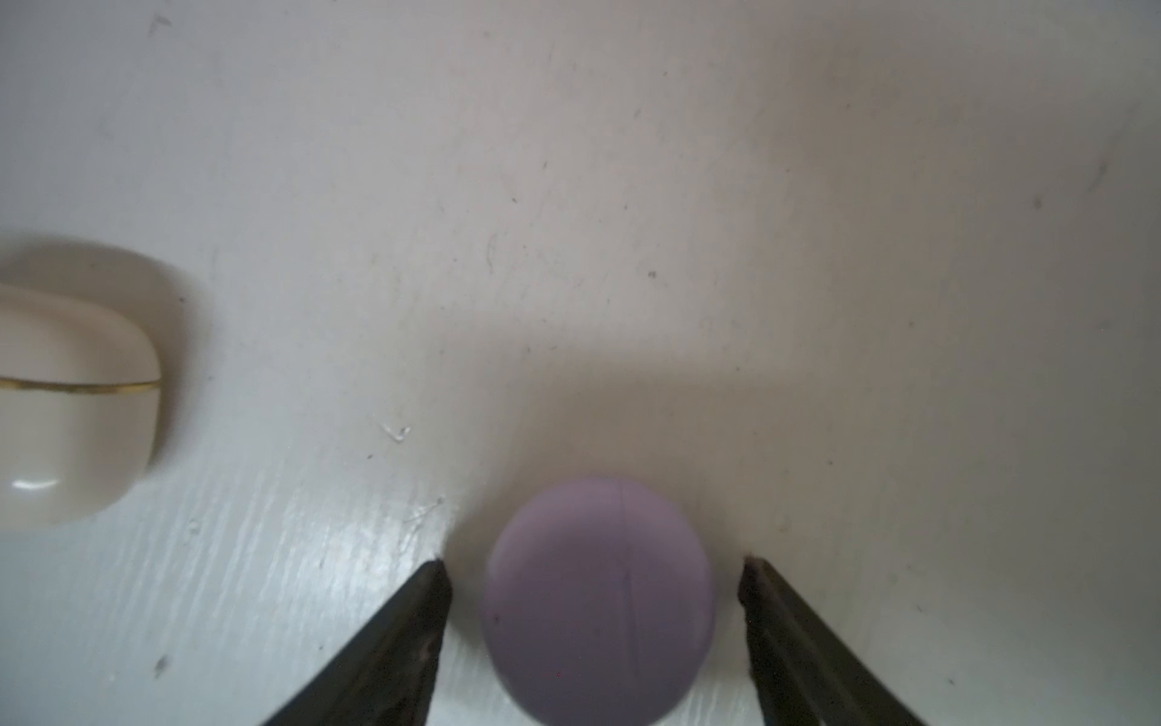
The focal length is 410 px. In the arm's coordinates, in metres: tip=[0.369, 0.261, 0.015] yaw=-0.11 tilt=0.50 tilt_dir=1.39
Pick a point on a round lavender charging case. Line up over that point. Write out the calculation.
Round lavender charging case: at (597, 604)
Going straight down, the gripper lands at: (590, 584)
Offset right in the picture: about 0.001 m
Offset up in the picture: about 0.003 m
Picture right, in the arm's axes = (cos(yaw), sin(yaw)) = (cos(-0.11), sin(-0.11)) = (0.994, -0.110)
Picture up, in the arm's axes = (-sin(yaw), cos(yaw)) = (0.110, 0.994)
Move = offset right * picture right + offset up * picture up = 0.001 * (0.994, -0.110) + 0.003 * (0.110, 0.994) = (0.001, 0.003) m
Target = tip + move = (0.369, 0.261) + (0.001, 0.003) = (0.370, 0.264) m
Length of the move = sqrt(0.001^2 + 0.003^2) = 0.003 m
Lined up to begin with (within 0.02 m)? 0.003 < 0.02, so yes
